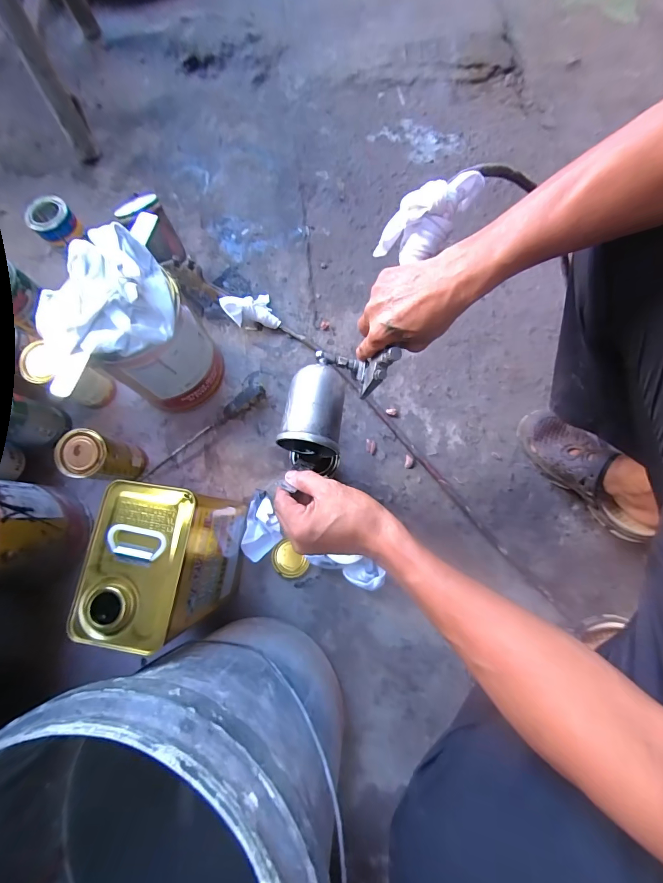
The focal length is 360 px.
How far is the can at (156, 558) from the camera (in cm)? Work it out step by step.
Endpoints: (181, 488), (140, 656)
Actual size ≈ 24.2 cm
Size in the image = √((181 − 140)² + (656 − 488)²) = 173 px
Depth = focal length × actual size ÷ size in the image = 360 × 24.2 ÷ 173 = 50.4 cm
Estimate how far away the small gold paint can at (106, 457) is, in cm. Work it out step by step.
Endpoints: (53, 454), (147, 457)
Actual size ≈ 15.5 cm
Size in the image = √((147 − 53)² + (457 − 454)²) = 94 px
Depth = focal length × actual size ÷ size in the image = 360 × 15.5 ÷ 94 = 59.4 cm
